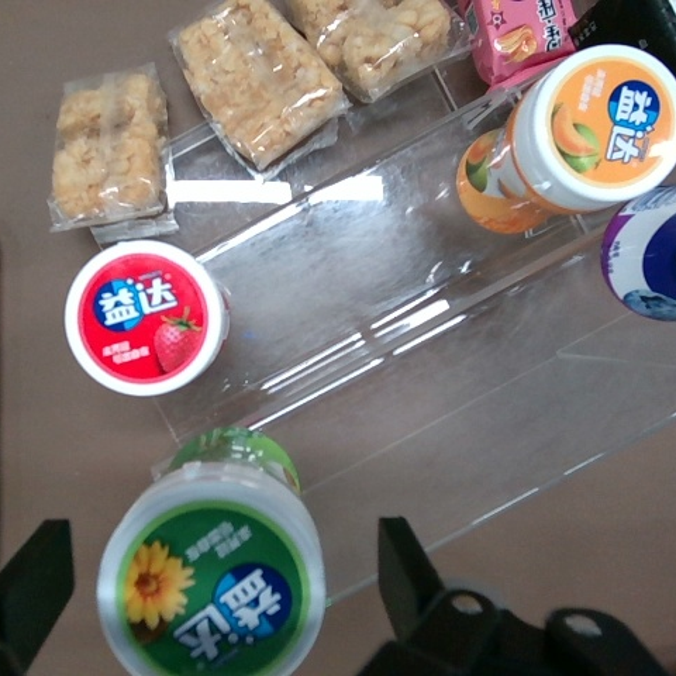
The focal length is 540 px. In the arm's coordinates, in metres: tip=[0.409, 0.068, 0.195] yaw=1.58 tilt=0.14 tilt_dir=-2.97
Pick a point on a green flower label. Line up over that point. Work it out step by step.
Green flower label: pixel (211, 580)
Spot straight below the gripper: (229, 525)
Error right in the picture ≈ -0.001 m
Error up in the picture ≈ -0.003 m
Picture right, in the arm's axes = (cos(yaw), sin(yaw)) = (cos(1.58), sin(1.58)) = (-0.009, 1.000)
Picture up, in the arm's axes = (-sin(yaw), cos(yaw)) = (-1.000, -0.009)
Move = error right * picture right + error up * picture up = -0.001 * (-0.009, 1.000) + (-0.003) * (-1.000, -0.009) = (0.003, -0.001) m
New position = tip + move = (0.409, 0.068) + (0.003, -0.001) = (0.412, 0.067) m
Length of the move = sqrt(0.003^2 + (-0.001)^2) = 0.003 m
Lined up to begin with (within 0.02 m)? 0.003 < 0.02, so yes
